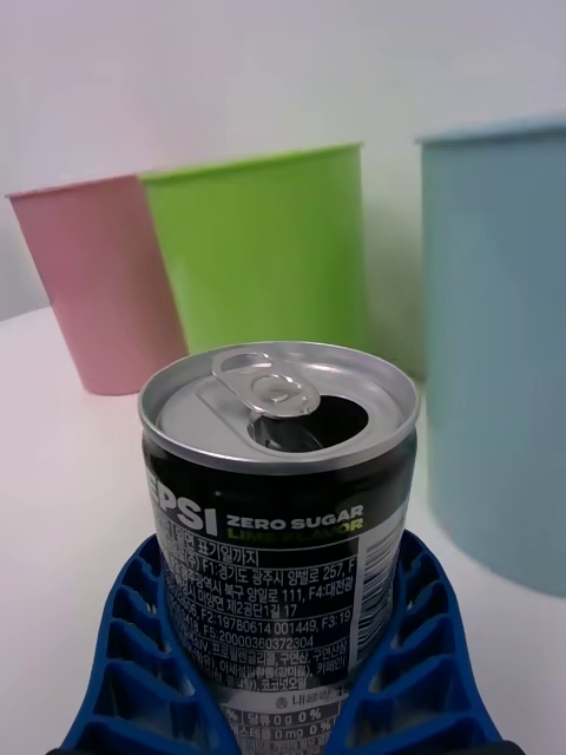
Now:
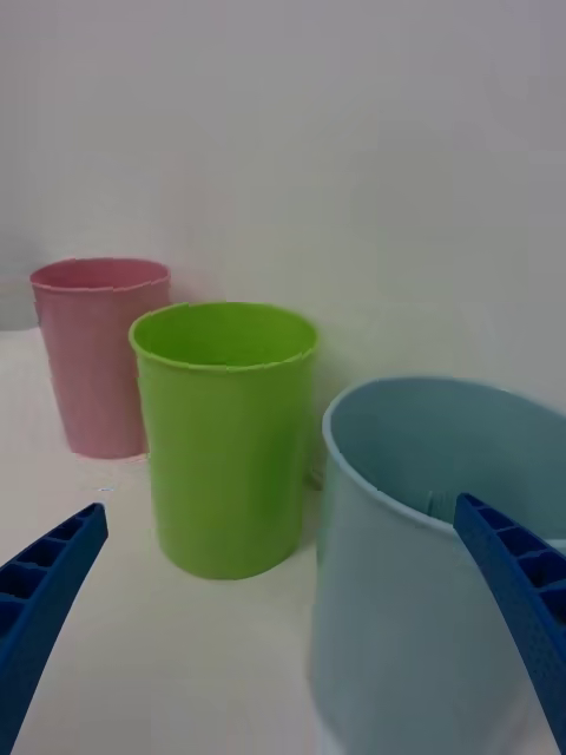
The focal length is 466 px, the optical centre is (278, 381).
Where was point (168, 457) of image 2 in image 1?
[211, 320]
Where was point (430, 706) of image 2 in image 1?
out of view
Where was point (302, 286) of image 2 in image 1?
[313, 133]
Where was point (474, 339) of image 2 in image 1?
[539, 100]
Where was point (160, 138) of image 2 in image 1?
[116, 31]
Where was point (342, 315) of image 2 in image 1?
[368, 147]
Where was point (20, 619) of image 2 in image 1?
on the gripper
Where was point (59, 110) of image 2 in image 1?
out of view
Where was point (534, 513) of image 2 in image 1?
out of view
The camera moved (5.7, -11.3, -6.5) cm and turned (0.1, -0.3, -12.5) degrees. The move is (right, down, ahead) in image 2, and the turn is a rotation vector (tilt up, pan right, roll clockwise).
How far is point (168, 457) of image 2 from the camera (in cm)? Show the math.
Match in image 1: (211, 320)
Lens distortion: small
Without the rotation = (211, 320) rotated by (-0.1, 0.3, 12.5) degrees = (228, 308)
Shift in y = 308 - 457 = -149 px
Pixels from centre = 308 - 381 = -73 px
Depth = (focal length · move down - pixels from centre · move ahead) / shift = (466 · (-11.3) - (-73) · (-6.5)) / (-149) = (-5265.8 - 474.5) / (-149) = -5740.3 / (-149) = 38.5 cm
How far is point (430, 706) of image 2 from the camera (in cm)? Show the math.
Match in image 1: out of view, so can't triangulate
Depth ≈ 25.6 cm
